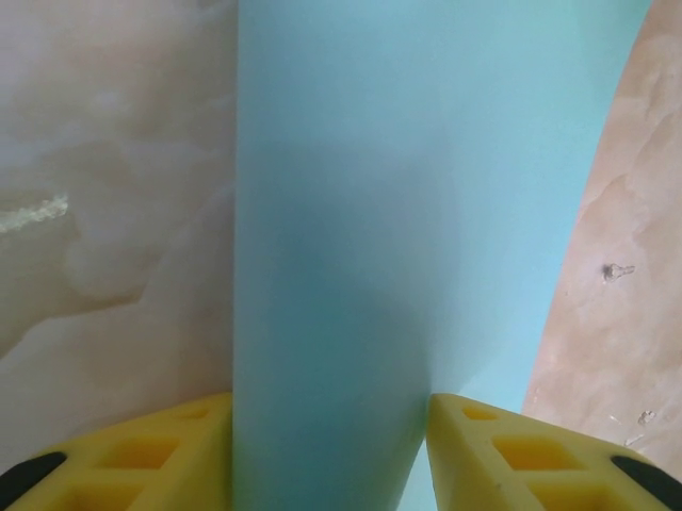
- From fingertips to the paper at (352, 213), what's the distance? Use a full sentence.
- Measured at the fingertips, my distance to the paper at (352, 213) is 4.5 cm.
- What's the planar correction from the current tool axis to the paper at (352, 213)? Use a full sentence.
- It's 0.3 cm right and 4.4 cm up in the gripper's frame.
